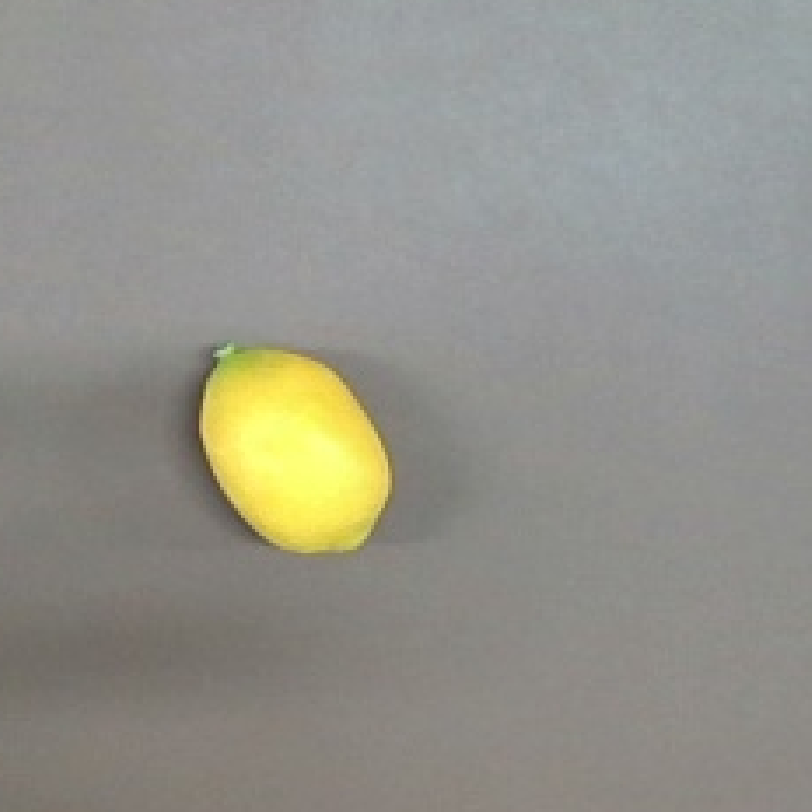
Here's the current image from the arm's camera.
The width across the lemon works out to 8.5 cm.
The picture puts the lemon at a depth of 51.2 cm.
